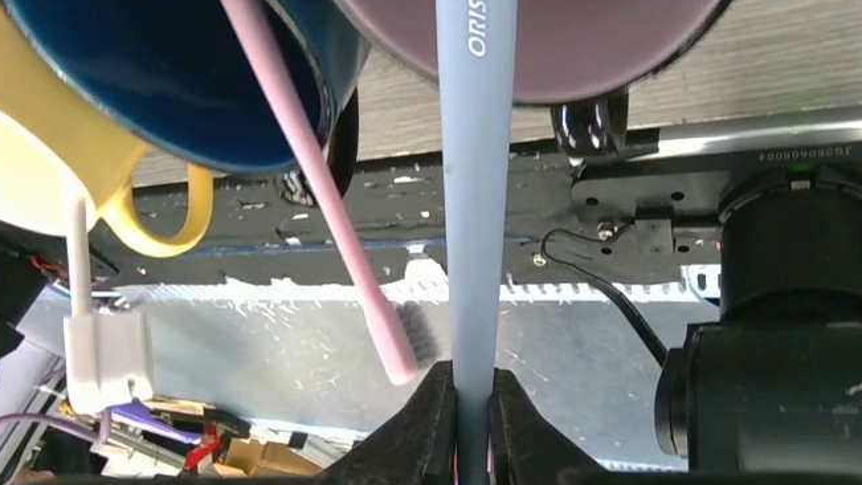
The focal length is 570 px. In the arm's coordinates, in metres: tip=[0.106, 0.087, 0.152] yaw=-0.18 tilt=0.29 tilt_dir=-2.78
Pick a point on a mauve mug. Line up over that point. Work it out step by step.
Mauve mug: at (609, 28)
Going straight down, the gripper lands at: (568, 44)
Gap right in the image ≈ 0.016 m
Gap up in the image ≈ 0.061 m
Image right, in the arm's axes = (cos(yaw), sin(yaw)) = (cos(-0.18), sin(-0.18)) = (0.984, -0.179)
Image up, in the arm's axes = (-sin(yaw), cos(yaw)) = (0.179, 0.984)
Move = gap right × image right + gap up × image up = 0.016 × (0.984, -0.179) + 0.061 × (0.179, 0.984) = (0.027, 0.057) m
Target = tip + move = (0.106, 0.087) + (0.027, 0.057) = (0.133, 0.144) m
Length of the move = √(0.027² + 0.057²) = 0.063 m
Lined up to begin with (within 0.02 m)? 0.063 ≥ 0.02, so no
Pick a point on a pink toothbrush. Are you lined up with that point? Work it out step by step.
Pink toothbrush: at (318, 174)
Going straight down, the gripper lands at: (568, 44)
Gap right in the image ≈ -0.056 m
Gap up in the image ≈ 0.018 m (measured parallel to the ground, though from here the point appears below the landing spot)
Image right, in the arm's axes = (cos(yaw), sin(yaw)) = (cos(-0.18), sin(-0.18)) = (0.984, -0.179)
Image up, in the arm's axes = (-sin(yaw), cos(yaw)) = (0.179, 0.984)
Move = gap right × image right + gap up × image up = -0.056 × (0.984, -0.179) + 0.018 × (0.179, 0.984) = (-0.052, 0.028) m
Target = tip + move = (0.106, 0.087) + (-0.052, 0.028) = (0.054, 0.115) m
Length of the move = √((-0.052)² + 0.028²) = 0.059 m
Lined up (within 0.02 m)? 0.059 ≥ 0.02, so no
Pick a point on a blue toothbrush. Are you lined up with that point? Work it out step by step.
Blue toothbrush: at (469, 147)
Going straight down, the gripper lands at: (568, 44)
Gap right in the image ≈ 0.002 m
Gap up in the image ≈ 0.080 m (measured parallel to the ground, though from here the point appears below the landing spot)
Image right, in the arm's axes = (cos(yaw), sin(yaw)) = (cos(-0.18), sin(-0.18)) = (0.984, -0.179)
Image up, in the arm's axes = (-sin(yaw), cos(yaw)) = (0.179, 0.984)
Move = gap right × image right + gap up × image up = 0.002 × (0.984, -0.179) + 0.080 × (0.179, 0.984) = (0.016, 0.078) m
Target = tip + move = (0.106, 0.087) + (0.016, 0.078) = (0.122, 0.165) m
Length of the move = √(0.016² + 0.078²) = 0.080 m
Lined up (within 0.02 m)? 0.080 ≥ 0.02, so no
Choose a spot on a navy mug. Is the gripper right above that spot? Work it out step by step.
Navy mug: at (159, 68)
Going straight down, the gripper lands at: (568, 44)
Gap right in the image ≈ -0.125 m
Gap up in the image ≈ 0.019 m (measured parallel to the ground, though from here the point appears below the landing spot)
Image right, in the arm's axes = (cos(yaw), sin(yaw)) = (cos(-0.18), sin(-0.18)) = (0.984, -0.179)
Image up, in the arm's axes = (-sin(yaw), cos(yaw)) = (0.179, 0.984)
Move = gap right × image right + gap up × image up = -0.125 × (0.984, -0.179) + 0.019 × (0.179, 0.984) = (-0.120, 0.041) m
Target = tip + move = (0.106, 0.087) + (-0.120, 0.041) = (-0.014, 0.128) m
Length of the move = √((-0.120)² + 0.041²) = 0.127 m
Lined up (within 0.02 m)? 0.127 ≥ 0.02, so no
